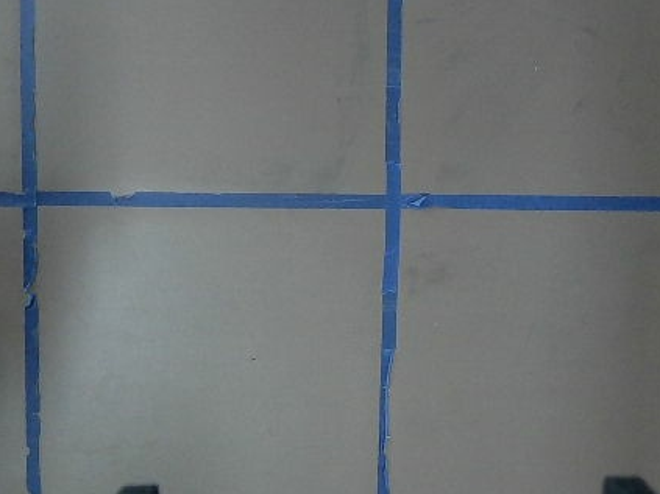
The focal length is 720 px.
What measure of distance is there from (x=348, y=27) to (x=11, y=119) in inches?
9.07

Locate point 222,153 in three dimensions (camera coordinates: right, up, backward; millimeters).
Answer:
(-71, 62, -480)

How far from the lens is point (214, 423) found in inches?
19.62

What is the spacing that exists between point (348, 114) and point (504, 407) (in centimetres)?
22.6

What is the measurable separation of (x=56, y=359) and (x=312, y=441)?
0.602ft

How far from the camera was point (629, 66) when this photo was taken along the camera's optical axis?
477 millimetres

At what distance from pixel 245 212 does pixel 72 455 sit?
0.21m

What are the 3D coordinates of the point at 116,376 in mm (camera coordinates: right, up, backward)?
(-146, -88, -494)

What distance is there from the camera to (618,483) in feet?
0.46

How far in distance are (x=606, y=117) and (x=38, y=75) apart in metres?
0.38

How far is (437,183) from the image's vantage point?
1.585 feet

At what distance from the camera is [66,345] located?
1.613ft

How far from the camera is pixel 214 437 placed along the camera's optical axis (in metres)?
0.50

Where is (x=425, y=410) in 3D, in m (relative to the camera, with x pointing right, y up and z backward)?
(0.065, -0.112, -0.499)

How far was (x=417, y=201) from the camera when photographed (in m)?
0.48

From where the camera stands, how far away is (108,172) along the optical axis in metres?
0.48

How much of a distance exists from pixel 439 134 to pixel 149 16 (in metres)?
0.20

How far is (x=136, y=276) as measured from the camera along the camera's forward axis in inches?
19.19
